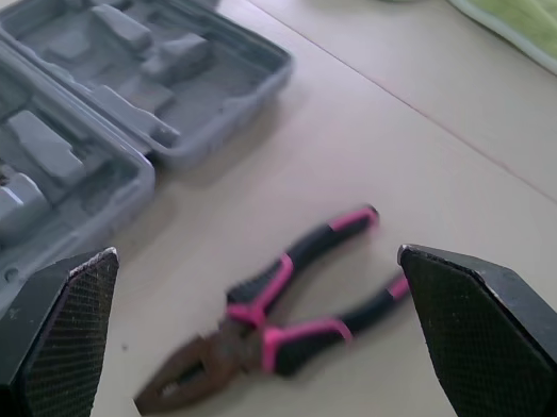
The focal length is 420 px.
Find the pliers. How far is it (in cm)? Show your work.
Location: (245, 345)
Edge pixels: (238, 284), (298, 370)
Size in the image = sqrt((298 - 238)^2 + (370 - 284)^2) = 105 px
True size: about 4.7 cm
Depth = focal length * true size / size in the image = 420 * 4.7 / 105 = 18.8 cm
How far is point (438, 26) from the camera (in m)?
0.328
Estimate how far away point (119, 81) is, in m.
0.288
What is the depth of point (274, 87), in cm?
27.2
